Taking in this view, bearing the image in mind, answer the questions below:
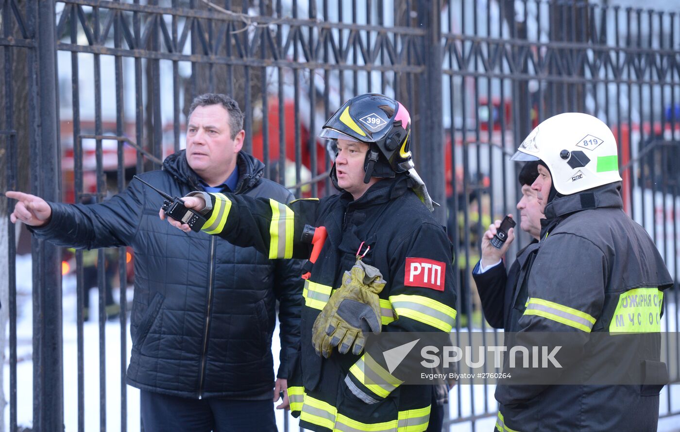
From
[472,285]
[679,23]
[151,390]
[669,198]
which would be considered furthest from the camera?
[669,198]

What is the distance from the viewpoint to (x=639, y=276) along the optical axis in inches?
199

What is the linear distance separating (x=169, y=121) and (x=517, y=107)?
7.03m

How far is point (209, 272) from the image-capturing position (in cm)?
647

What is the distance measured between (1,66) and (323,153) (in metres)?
9.45

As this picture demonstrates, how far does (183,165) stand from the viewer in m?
6.76

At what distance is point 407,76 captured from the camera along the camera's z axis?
9516 millimetres

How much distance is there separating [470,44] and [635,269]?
4.97m

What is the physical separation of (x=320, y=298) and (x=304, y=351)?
0.25m

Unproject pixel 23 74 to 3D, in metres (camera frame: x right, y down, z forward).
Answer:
(-2.04, -0.92, 9.15)

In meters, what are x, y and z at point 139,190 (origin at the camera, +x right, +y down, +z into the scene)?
(-0.95, -0.12, 6.75)

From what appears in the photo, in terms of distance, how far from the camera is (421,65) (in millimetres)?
9453

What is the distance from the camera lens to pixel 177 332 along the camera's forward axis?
6430mm

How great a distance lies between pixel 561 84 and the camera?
10.6 metres

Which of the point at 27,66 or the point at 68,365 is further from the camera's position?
the point at 68,365

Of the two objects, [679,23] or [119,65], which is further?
[679,23]

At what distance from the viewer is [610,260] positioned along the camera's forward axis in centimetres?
496

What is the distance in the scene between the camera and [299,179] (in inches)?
335

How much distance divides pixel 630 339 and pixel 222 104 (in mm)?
2632

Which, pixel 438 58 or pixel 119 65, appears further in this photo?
pixel 438 58

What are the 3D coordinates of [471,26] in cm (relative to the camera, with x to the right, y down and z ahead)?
(199, -284, 2134)

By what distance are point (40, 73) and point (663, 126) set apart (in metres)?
5.67

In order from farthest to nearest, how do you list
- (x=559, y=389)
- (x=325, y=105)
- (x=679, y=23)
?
(x=679, y=23)
(x=325, y=105)
(x=559, y=389)
